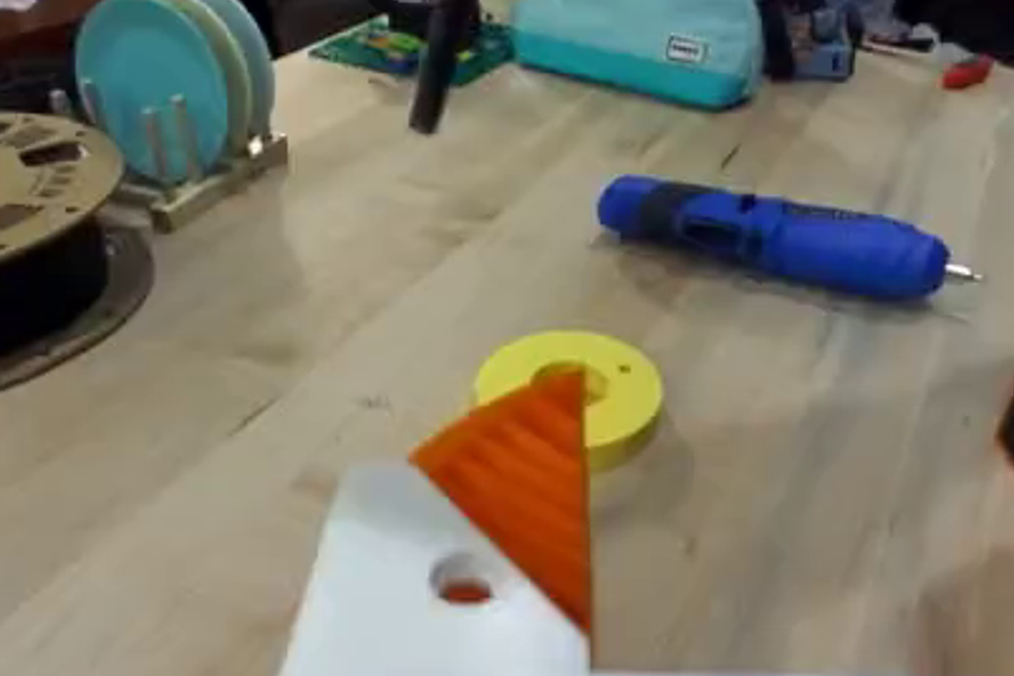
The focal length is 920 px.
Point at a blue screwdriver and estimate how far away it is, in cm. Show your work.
Location: (851, 253)
Edges: (598, 206), (981, 275)
Size in the image = √((981 - 598)² + (275 - 206)²) = 389 px
Real size ≈ 23.3 cm
Depth = focal length · real size / size in the image = 920 · 23.3 / 389 = 55.1 cm
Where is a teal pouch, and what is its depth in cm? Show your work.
Location: (644, 29)
Edges: (513, 0), (760, 49)
Size in the image = √((760 - 513)² + (49 - 0)²) = 252 px
Real size ≈ 22.4 cm
Depth = focal length · real size / size in the image = 920 · 22.4 / 252 = 81.8 cm
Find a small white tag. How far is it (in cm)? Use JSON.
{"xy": [687, 51], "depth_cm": 74.8}
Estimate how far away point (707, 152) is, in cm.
69.2
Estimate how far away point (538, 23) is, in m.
0.80
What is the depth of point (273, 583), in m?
0.35
